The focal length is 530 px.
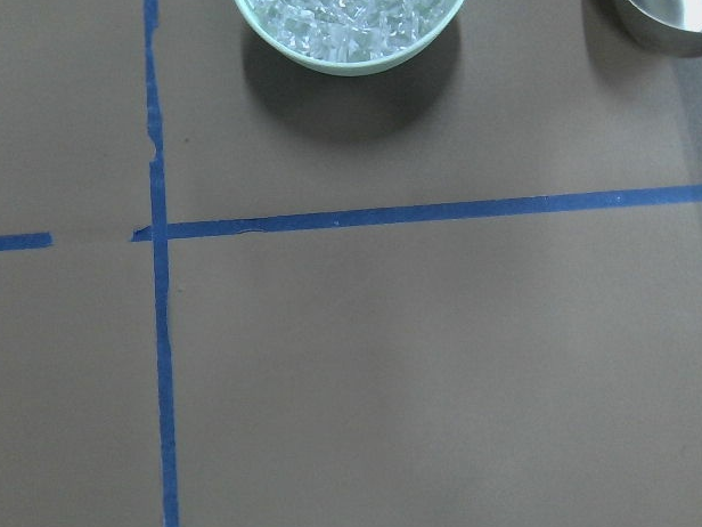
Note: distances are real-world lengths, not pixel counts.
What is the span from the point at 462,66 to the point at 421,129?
4.6cm

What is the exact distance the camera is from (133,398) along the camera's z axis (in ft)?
1.100

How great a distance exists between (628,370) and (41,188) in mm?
384

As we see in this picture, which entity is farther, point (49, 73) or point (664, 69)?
point (49, 73)

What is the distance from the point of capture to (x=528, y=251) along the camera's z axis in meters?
0.319

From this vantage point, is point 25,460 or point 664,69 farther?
point 25,460

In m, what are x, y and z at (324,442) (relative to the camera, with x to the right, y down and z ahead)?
(-0.017, 0.110, 0.326)

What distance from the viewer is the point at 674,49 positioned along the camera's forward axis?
0.954 ft

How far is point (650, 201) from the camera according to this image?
1.033 feet

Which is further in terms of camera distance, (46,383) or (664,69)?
(46,383)

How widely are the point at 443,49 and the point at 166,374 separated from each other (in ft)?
0.878

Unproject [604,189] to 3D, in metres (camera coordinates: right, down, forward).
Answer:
(0.153, -0.044, 0.317)

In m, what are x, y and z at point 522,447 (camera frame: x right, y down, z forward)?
(0.103, 0.110, 0.317)

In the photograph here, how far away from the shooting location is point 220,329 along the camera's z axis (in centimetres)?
33.2

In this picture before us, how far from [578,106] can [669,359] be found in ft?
0.527

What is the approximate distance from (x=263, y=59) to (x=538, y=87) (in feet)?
0.564

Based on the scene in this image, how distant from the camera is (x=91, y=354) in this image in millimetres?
338

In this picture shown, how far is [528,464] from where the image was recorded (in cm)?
31.6

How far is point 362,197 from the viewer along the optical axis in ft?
1.074

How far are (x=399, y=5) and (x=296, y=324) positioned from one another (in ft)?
0.654

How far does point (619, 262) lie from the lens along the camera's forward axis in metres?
0.315
